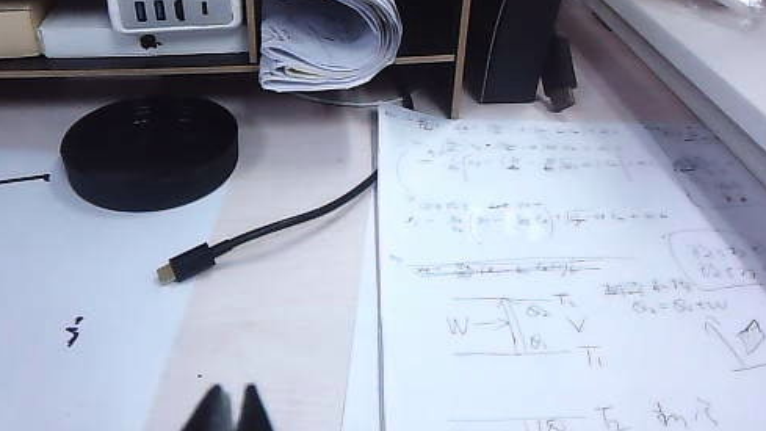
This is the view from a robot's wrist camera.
The black round puck @ column 151, row 151 lies ahead of the gripper tips, along the gripper axis, by 10.7 inches.
To grasp the black round puck @ column 151, row 151, the jaws have to slide left.
